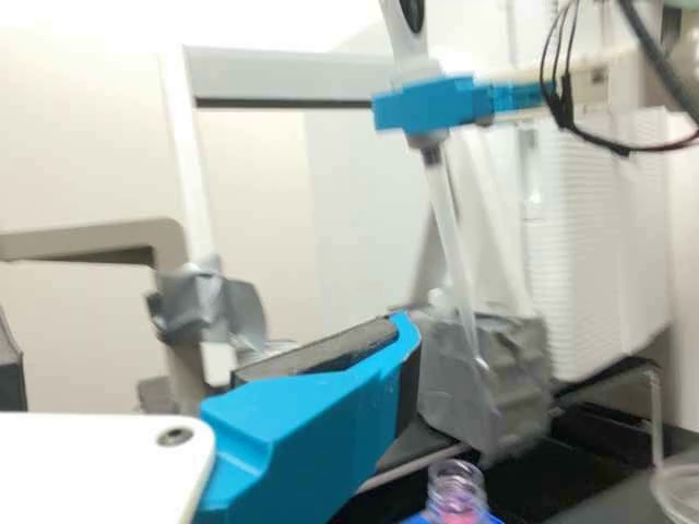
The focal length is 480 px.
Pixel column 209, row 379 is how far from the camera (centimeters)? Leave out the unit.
32.2
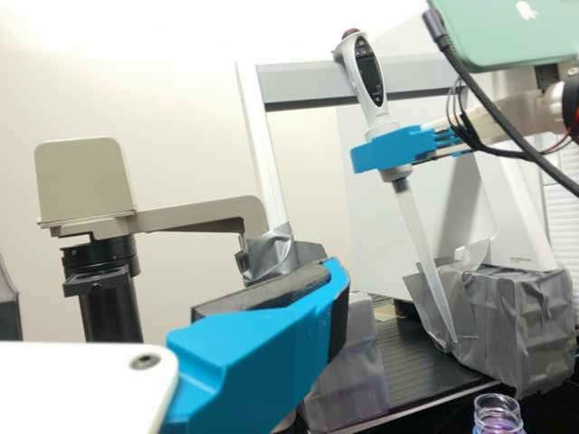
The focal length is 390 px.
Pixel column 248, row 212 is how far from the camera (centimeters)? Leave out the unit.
37.1
